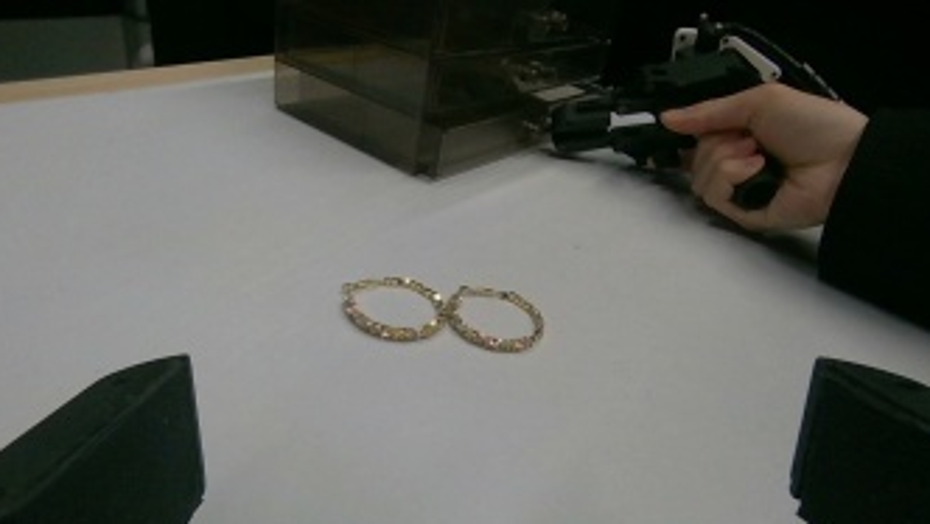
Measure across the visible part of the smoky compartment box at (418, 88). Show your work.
True span ≈ 22.4 cm
Endpoints: (275, 88), (578, 88)
Apparent span = 578 - 275 = 303 px
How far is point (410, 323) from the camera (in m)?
0.26
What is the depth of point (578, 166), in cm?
43.5
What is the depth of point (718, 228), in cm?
39.5
